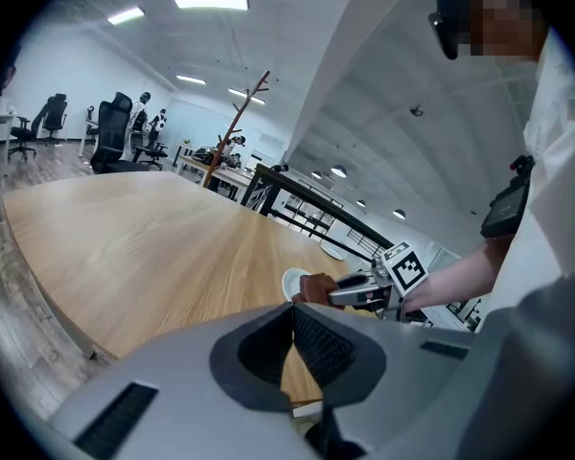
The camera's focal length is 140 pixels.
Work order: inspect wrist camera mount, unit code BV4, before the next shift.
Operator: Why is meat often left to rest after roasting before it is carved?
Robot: Resting helps the meat hold on to its juices when it is cut.
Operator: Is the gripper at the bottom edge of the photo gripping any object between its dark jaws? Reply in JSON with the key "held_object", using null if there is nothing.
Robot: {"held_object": null}
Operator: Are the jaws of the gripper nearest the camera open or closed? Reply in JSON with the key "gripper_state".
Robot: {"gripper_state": "open"}
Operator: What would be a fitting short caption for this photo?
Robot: Gripper's view of a wooden table in an open office
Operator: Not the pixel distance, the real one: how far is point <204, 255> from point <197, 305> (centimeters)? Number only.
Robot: 13
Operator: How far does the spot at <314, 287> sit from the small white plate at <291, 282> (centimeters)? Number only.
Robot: 14
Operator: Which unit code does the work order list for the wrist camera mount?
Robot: BV4
